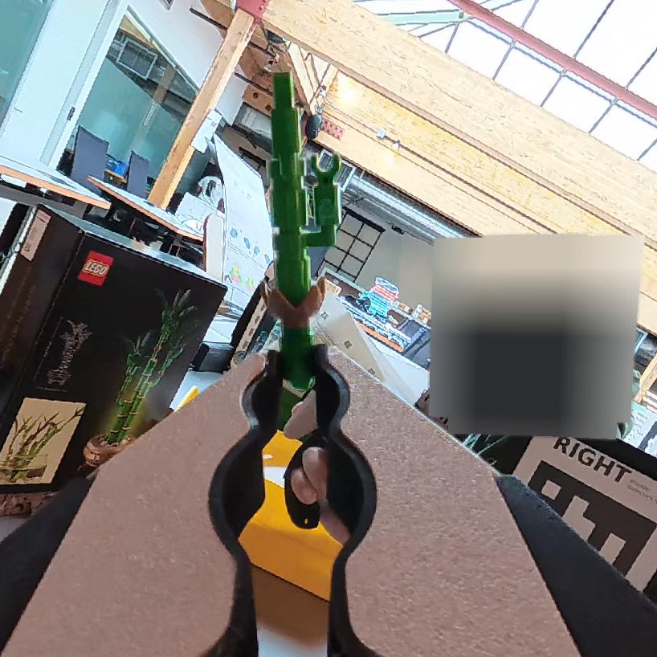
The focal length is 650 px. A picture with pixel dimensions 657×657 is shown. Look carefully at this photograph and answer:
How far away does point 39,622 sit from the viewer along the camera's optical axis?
0.069 m

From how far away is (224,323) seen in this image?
1.751 metres

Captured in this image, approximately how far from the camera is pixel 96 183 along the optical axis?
4.636 meters

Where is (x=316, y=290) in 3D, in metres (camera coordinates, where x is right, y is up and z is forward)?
(-0.003, 0.007, 0.141)

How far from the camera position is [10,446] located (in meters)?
0.518

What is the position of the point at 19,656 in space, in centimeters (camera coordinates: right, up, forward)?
(-3.4, -3.6, 6.5)

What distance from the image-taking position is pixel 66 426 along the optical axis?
1.825 feet

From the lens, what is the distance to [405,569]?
0.253 ft

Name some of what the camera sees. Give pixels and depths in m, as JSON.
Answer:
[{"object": "green stalk", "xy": [296, 225], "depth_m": 0.133}]

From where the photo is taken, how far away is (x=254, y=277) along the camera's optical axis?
1.739 metres

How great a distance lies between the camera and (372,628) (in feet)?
0.227
